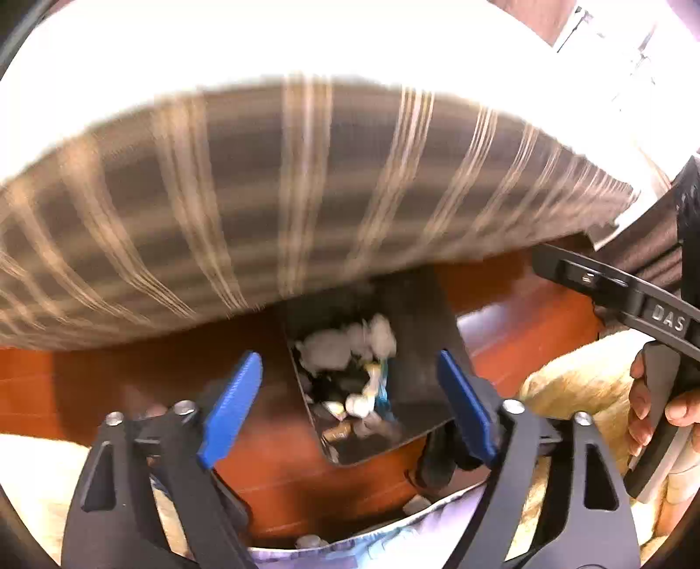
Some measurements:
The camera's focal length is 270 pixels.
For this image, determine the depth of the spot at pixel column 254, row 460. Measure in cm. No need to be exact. 42 cm
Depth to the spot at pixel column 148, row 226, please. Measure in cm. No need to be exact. 9 cm
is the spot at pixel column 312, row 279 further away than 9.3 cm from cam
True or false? True
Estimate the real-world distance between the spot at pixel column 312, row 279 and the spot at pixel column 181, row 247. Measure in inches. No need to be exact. 4 in
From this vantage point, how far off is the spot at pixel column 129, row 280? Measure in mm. 114 mm
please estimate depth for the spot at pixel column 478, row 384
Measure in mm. 82 mm
